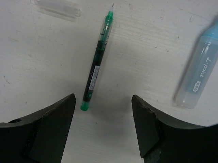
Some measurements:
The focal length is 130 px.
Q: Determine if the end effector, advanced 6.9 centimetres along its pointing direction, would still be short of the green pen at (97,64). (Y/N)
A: N
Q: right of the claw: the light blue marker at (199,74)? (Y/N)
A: Y
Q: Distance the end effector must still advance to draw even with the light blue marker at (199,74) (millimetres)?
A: 15
